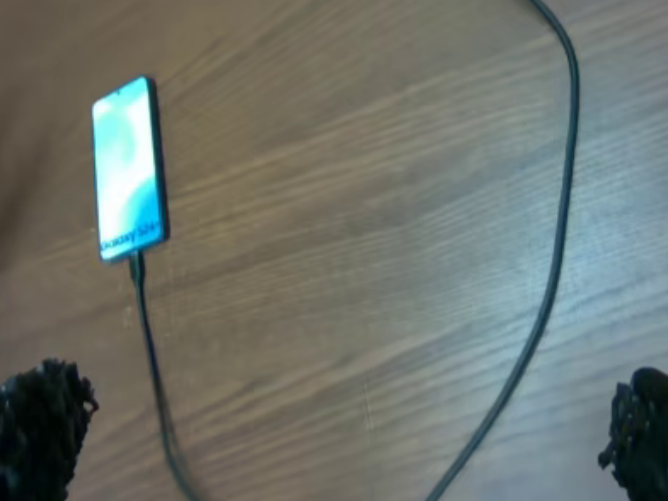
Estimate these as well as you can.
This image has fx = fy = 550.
Q1. tcp to the phone seen at <130, 179> along the approach axis, how far
In cm, please.
A1. 36.7 cm

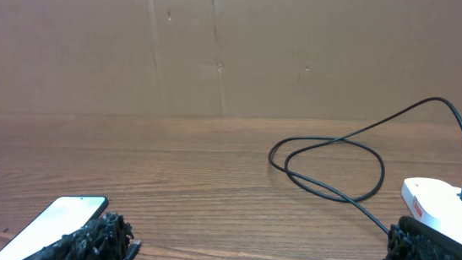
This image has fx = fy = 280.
Q2. tcp to the phone seen at <68, 213> along the approach axis, how far
In cm, please.
A2. 20.6 cm

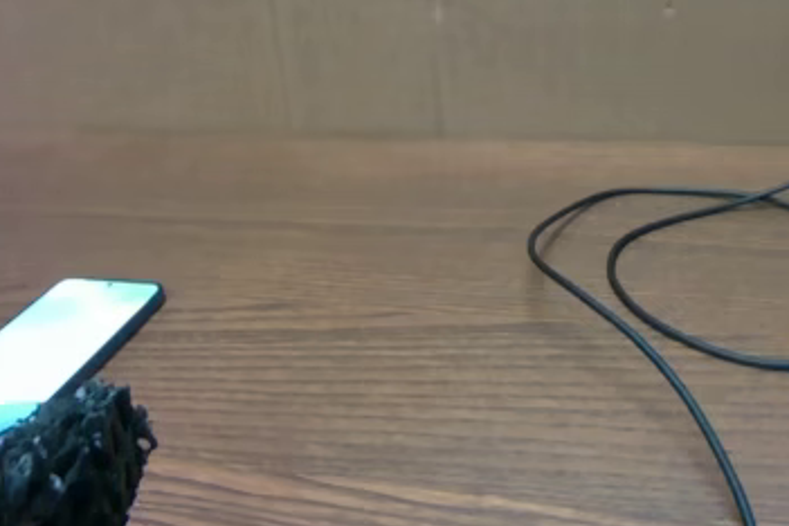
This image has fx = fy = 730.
Q3. tcp to the phone seen at <66, 333> along the approach axis, how far
In cm, please.
A3. 25.7 cm

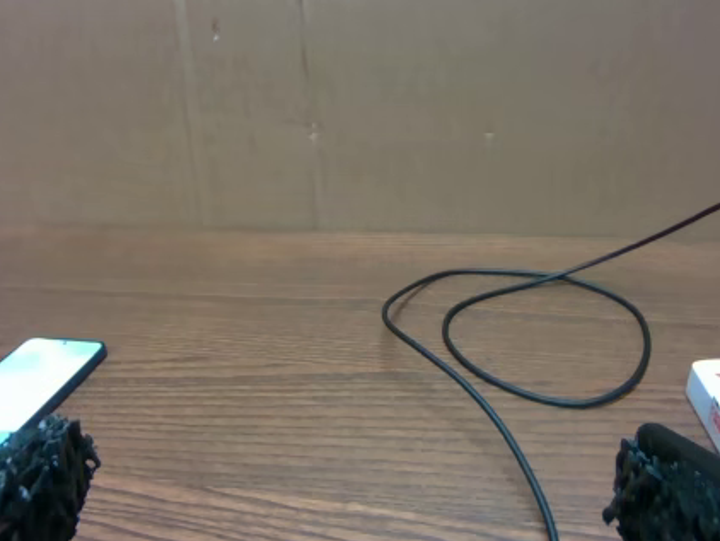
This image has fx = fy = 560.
Q4. tcp to the phone seen at <28, 384> along the approach axis, how far
In cm, please.
A4. 25.1 cm

